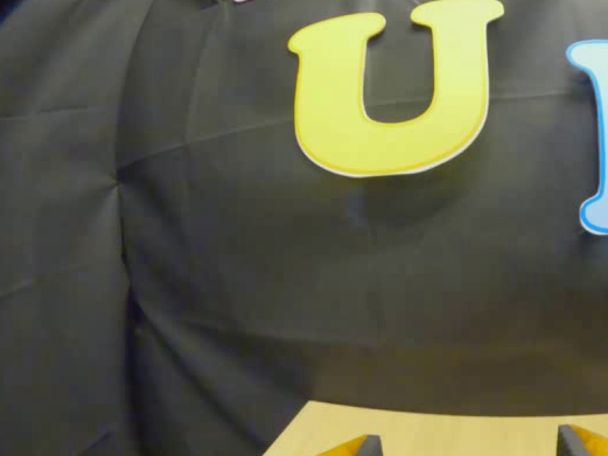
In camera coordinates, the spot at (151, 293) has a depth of 81.8 cm.
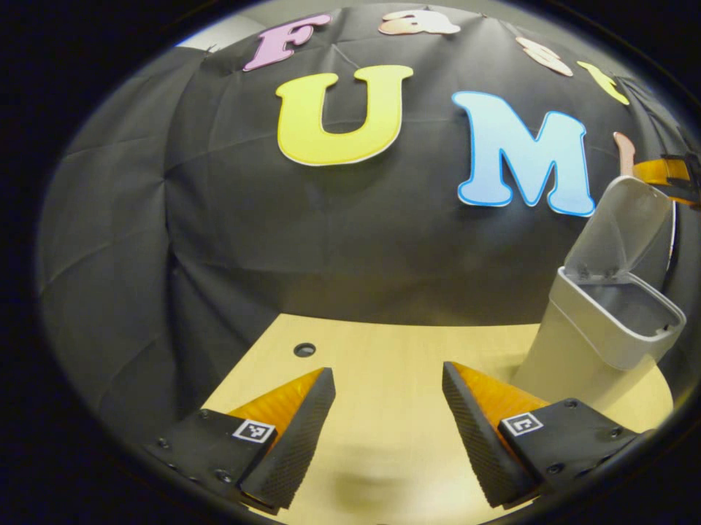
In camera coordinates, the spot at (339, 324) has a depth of 60.1 cm.
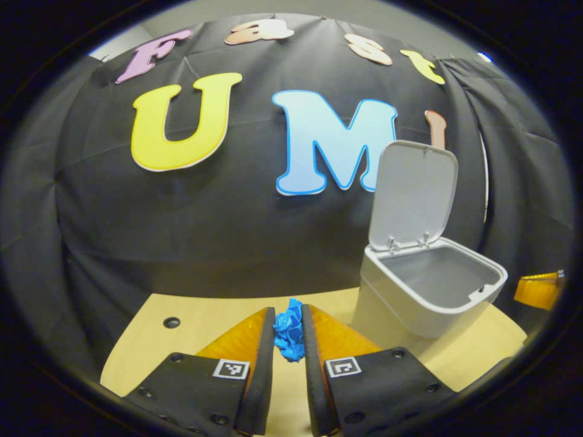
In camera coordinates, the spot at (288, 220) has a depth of 49.9 cm.
